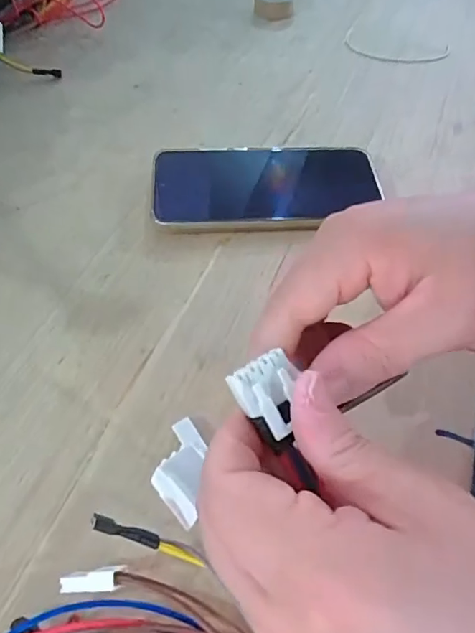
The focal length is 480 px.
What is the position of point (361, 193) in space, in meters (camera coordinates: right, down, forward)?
(0.092, -0.092, 0.353)

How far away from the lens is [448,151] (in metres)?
0.381

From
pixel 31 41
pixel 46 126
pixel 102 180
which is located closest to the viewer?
pixel 102 180

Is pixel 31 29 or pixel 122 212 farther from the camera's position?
pixel 31 29

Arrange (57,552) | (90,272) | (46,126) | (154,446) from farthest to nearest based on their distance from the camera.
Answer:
(46,126) → (90,272) → (154,446) → (57,552)

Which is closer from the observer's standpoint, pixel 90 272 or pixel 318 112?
pixel 90 272

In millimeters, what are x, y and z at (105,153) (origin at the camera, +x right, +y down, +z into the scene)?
(-102, -126, 361)

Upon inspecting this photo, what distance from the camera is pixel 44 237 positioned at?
1.053ft

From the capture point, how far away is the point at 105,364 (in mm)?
269

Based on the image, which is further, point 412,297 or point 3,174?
point 3,174

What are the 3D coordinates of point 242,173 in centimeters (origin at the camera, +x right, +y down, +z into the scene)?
(0.3, -10.5, 34.3)

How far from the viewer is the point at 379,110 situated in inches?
16.10

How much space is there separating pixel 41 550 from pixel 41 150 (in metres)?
0.287

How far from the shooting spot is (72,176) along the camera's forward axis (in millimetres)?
351

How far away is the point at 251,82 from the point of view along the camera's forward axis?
1.393ft

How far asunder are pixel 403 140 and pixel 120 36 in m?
0.308

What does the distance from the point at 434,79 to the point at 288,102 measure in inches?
6.16

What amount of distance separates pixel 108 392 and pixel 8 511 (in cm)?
6.8

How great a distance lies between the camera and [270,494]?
0.136 metres

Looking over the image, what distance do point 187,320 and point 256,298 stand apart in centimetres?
4.5

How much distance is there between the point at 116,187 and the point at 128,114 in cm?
9.0

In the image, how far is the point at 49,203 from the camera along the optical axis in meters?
0.338

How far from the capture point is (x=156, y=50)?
0.458 m
